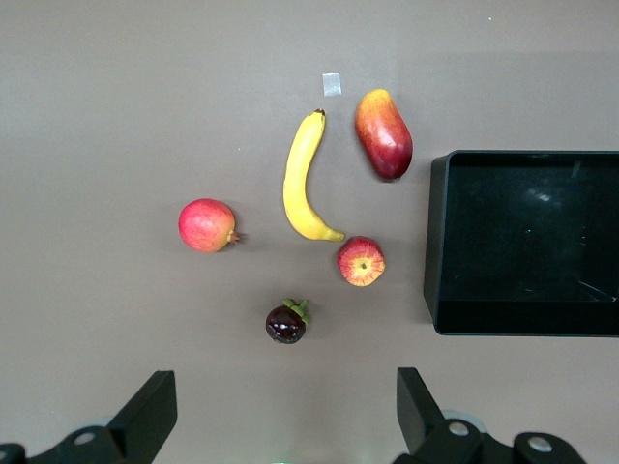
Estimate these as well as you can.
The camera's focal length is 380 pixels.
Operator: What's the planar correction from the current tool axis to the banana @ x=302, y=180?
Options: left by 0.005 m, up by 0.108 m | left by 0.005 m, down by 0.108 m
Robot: left by 0.005 m, up by 0.108 m
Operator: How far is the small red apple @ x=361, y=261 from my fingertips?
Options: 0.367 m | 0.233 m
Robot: 0.367 m
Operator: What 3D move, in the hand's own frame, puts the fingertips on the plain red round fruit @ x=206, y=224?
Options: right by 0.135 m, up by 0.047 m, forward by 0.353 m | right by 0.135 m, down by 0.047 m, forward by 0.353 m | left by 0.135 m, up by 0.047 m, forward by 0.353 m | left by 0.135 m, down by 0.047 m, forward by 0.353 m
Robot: left by 0.135 m, up by 0.047 m, forward by 0.353 m
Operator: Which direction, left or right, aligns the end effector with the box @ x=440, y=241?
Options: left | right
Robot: right
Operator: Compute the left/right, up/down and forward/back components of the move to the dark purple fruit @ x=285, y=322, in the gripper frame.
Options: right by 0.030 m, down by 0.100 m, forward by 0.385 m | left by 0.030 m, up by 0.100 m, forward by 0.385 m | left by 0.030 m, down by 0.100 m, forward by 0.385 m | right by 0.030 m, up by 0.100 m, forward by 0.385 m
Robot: left by 0.030 m, down by 0.100 m, forward by 0.385 m
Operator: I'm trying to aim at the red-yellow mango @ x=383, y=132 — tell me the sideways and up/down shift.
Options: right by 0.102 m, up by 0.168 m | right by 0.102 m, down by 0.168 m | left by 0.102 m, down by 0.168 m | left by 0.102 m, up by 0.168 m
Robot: right by 0.102 m, up by 0.168 m
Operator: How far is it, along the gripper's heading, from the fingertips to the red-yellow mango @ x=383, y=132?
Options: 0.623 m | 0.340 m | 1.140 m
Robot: 0.340 m
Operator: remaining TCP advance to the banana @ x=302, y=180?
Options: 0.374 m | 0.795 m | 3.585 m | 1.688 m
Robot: 0.374 m
